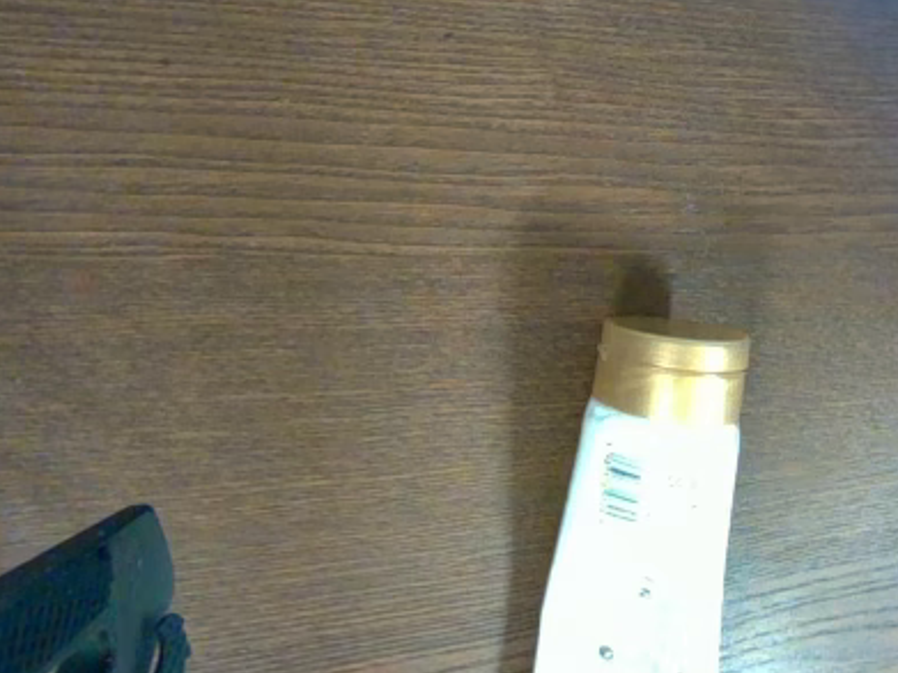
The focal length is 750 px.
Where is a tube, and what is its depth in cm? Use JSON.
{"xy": [635, 591], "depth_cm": 23.7}
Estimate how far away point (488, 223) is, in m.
0.253
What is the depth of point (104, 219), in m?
0.223
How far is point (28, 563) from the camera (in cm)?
7.4
